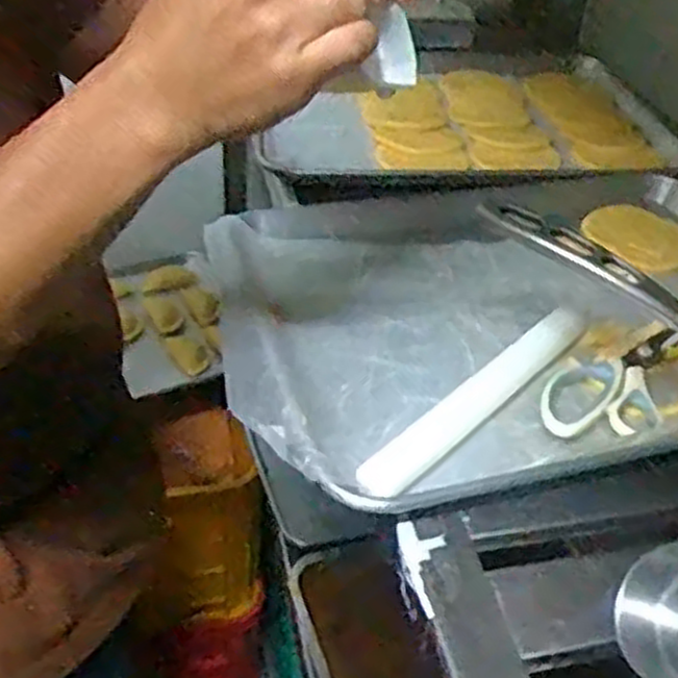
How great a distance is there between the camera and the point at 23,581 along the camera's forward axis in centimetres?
59.6

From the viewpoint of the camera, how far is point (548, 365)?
59.2 centimetres

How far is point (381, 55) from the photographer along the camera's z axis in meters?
0.443

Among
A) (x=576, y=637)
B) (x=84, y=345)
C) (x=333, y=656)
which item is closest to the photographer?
(x=576, y=637)

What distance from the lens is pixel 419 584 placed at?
0.445 m

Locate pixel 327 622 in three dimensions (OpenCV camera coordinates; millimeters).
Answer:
(-12, 311, 921)

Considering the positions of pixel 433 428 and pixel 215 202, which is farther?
pixel 215 202

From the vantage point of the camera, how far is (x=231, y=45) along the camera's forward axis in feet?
1.228

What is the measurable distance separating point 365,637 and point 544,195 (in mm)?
501

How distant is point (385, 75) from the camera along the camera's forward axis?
453mm

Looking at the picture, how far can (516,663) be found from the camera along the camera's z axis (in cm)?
41.4

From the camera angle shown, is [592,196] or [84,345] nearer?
[84,345]

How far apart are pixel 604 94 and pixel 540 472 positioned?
2.021 ft

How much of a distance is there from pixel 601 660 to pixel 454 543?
96mm

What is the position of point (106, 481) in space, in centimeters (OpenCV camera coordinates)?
(-18.0, 11.1, 65.2)

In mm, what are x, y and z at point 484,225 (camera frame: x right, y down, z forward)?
(129, -100, 730)

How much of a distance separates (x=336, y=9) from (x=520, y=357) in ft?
0.943

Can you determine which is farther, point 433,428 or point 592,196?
point 592,196

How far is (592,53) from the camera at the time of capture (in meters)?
0.961

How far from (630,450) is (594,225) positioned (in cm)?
30.3

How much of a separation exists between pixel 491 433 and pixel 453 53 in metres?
0.767

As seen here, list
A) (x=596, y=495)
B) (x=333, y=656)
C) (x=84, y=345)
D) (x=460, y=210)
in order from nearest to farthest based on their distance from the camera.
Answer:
(x=596, y=495), (x=84, y=345), (x=460, y=210), (x=333, y=656)

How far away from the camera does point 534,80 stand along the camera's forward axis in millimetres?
967
